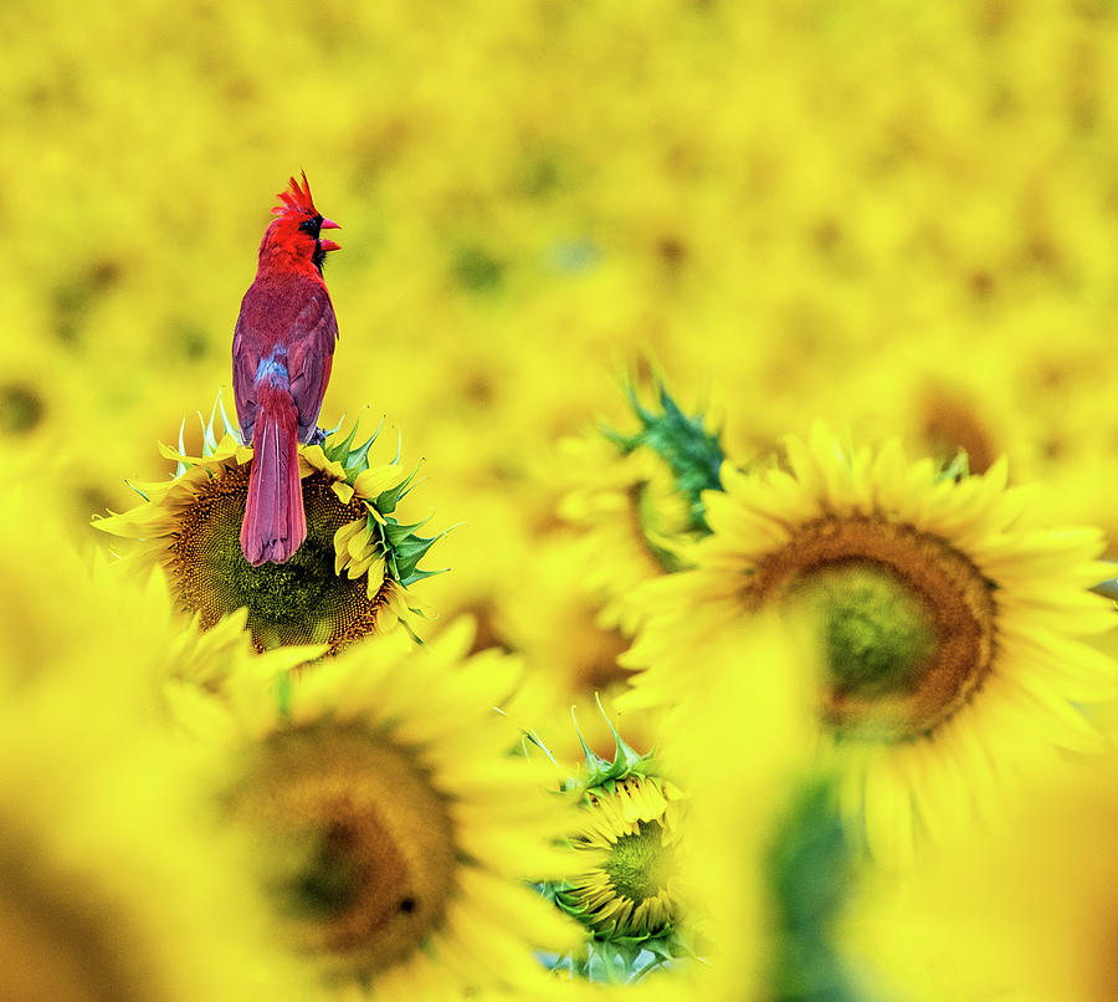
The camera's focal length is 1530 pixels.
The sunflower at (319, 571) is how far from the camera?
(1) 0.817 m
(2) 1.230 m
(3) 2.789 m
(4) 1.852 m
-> 1
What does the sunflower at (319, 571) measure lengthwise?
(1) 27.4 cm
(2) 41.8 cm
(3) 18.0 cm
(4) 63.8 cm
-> 3
